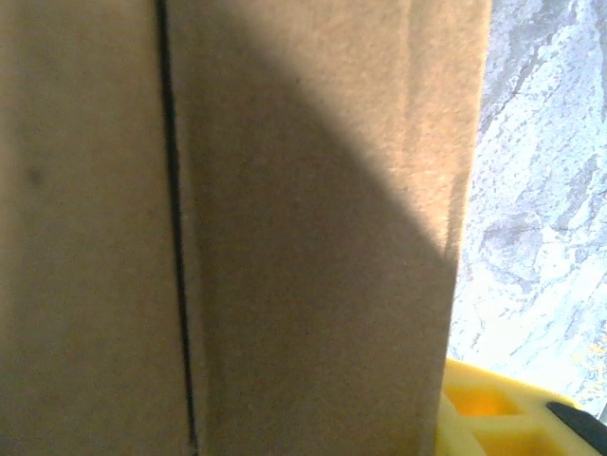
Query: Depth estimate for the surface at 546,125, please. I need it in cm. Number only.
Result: 17
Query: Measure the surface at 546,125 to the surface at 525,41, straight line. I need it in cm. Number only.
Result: 4
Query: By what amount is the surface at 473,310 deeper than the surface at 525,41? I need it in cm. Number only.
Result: 3
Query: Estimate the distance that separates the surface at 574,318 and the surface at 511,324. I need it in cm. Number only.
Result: 3
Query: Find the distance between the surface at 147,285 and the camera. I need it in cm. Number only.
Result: 5
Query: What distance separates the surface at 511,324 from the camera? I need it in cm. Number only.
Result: 19
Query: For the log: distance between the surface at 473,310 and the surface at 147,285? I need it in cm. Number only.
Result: 18
